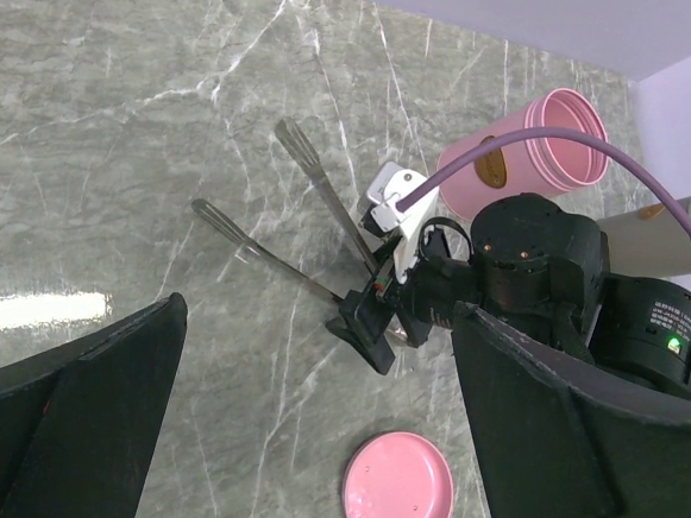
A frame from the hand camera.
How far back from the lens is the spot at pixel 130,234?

0.390 m.

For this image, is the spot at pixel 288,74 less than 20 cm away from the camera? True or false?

False.

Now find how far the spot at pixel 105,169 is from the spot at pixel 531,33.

0.635 m.

